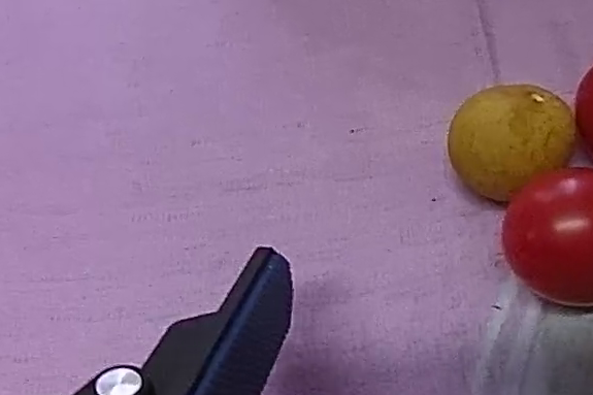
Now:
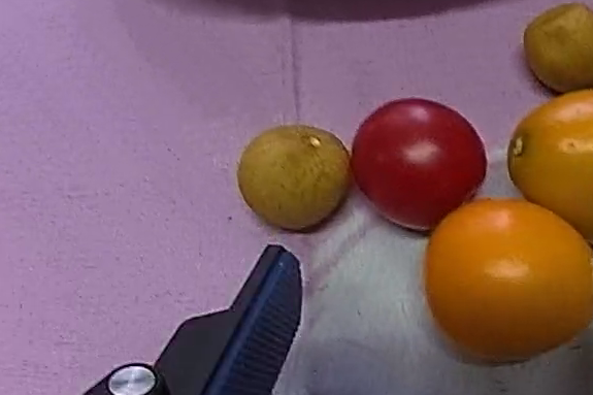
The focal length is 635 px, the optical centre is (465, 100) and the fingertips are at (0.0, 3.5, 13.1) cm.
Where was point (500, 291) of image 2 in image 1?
out of view
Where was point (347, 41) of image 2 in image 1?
[538, 4]
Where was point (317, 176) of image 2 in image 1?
[546, 135]
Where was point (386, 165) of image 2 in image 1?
out of view
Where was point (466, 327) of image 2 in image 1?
out of view
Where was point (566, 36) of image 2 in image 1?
out of view
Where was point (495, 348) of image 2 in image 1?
out of view
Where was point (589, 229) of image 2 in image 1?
out of view
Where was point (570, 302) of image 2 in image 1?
out of view
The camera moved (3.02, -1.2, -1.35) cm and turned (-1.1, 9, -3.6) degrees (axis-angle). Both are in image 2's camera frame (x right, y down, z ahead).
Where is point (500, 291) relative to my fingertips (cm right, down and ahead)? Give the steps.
In image 1: out of view, so can't triangulate
Estimated depth ≈ 12.1 cm
Right of the camera ≈ 0.7 cm
Down from the camera ≈ 3.8 cm
Offset = (right, down, depth) - fingertips = (0.7, 3.8, 12.1) - (0.0, 3.5, 13.1) = (0.7, 0.3, -1.0) cm
Is that point where the fingertips would close? yes
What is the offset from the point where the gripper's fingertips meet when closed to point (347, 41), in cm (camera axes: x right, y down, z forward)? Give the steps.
In image 1: (538, 4)
Lens distortion: small
Corrected for the turn = (538, 4) rotated by (1.1, -9, 3.6) degrees = (444, -6)
Shift in x = 444 - 347 = 97 px
Pixels from centre = 444 - 465 = -21 px
Depth = (focal length * move right - pixels from centre * move ahead) / shift = (635 * 3.02 - (-21) * (-1.35)) / 97 = (1917.7 - 28.35) / 97 = 1889.35 / 97 = 19.5 cm
Right of the camera = (x - centre x) * depth / focal length = (347 - 465) * 19.5 / 635 = -3.6 cm
Down from the camera = (y - centre y) * depth / focal length = (41 - 100) * 19.5 / 635 = -1.8 cm
Offset = (right, down, depth) - fingertips = (-3.6, -1.8, 19.5) - (0.0, 3.5, 13.1) = (-3.6, -5.3, 6.4) cm
Is that point where the fingertips would close? no
